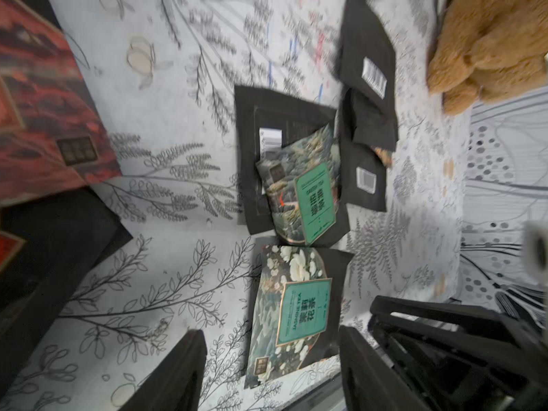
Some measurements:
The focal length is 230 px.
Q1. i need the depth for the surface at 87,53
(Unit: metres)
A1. 0.085 m

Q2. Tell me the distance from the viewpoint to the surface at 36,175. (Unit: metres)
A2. 0.067 m

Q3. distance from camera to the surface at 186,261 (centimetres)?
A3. 11.4 cm

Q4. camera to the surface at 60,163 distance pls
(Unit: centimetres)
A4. 7.2 cm

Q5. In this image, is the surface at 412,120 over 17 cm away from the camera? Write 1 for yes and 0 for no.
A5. 1

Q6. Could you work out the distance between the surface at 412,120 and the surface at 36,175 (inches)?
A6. 14.3 in

